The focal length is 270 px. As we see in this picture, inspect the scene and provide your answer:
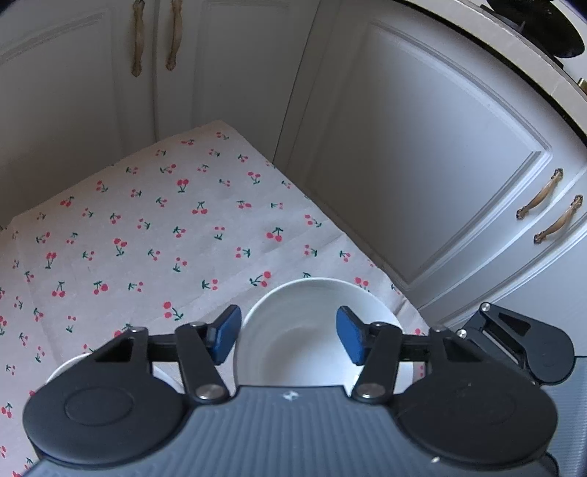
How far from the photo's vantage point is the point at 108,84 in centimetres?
31.2

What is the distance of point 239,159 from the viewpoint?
288mm

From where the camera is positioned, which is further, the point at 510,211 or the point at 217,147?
the point at 510,211

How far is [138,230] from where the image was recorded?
21.4 centimetres

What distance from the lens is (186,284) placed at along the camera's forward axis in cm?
20.1

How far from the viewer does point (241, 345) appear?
134 millimetres

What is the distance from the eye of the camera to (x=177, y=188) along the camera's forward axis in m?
0.25

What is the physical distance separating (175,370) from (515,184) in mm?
583

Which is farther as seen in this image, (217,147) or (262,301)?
(217,147)

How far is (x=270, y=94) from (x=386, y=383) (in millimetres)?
689

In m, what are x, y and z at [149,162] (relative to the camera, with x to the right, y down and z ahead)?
(-0.151, -0.089, 0.255)

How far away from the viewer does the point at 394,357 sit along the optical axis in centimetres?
7.6

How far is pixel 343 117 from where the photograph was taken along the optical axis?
596mm

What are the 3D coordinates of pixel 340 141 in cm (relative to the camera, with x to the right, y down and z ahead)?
(12.3, -26.2, 64.1)

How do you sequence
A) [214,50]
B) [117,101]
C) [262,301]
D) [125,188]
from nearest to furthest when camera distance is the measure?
1. [262,301]
2. [125,188]
3. [117,101]
4. [214,50]

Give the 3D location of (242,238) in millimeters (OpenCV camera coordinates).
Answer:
(-43, -7, 234)

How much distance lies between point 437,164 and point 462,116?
0.12m

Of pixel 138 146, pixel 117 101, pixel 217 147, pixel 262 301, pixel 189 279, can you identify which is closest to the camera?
pixel 262 301

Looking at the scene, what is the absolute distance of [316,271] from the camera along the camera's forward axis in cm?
23.3

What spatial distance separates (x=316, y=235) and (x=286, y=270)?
4.9cm

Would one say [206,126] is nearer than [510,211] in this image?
Yes

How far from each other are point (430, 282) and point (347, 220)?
29.3 centimetres

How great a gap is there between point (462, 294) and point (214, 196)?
61.4 centimetres
